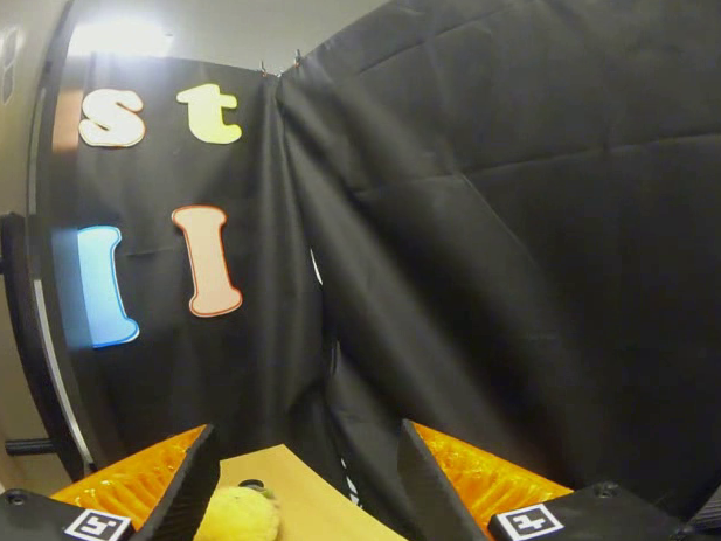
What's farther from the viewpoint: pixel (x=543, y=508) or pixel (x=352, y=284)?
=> Pixel (x=352, y=284), it's more distant.
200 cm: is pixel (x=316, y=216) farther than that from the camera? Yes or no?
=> no
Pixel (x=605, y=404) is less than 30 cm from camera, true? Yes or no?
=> no
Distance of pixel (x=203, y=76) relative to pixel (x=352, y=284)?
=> Close to 84.9 cm.
